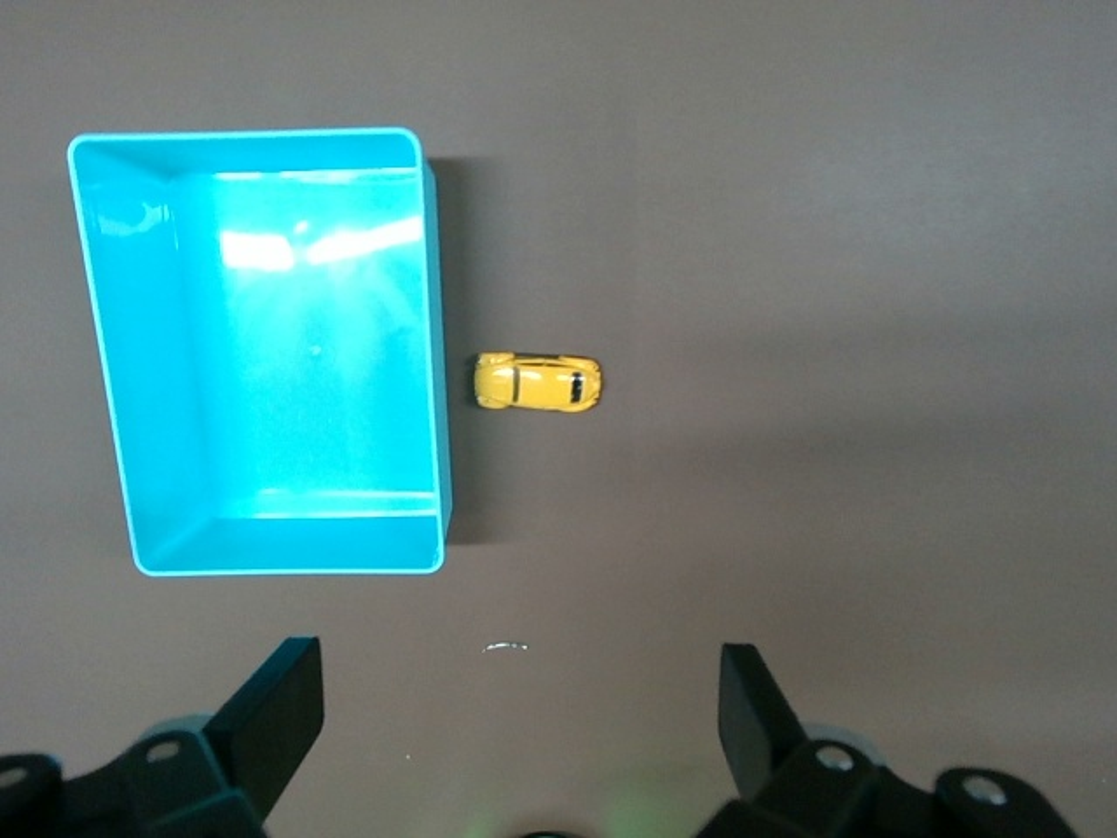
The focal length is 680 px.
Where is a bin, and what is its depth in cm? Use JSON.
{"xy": [437, 437], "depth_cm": 51.8}
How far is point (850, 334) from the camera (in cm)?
58.2
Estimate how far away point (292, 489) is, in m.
0.611
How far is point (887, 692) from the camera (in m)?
0.659
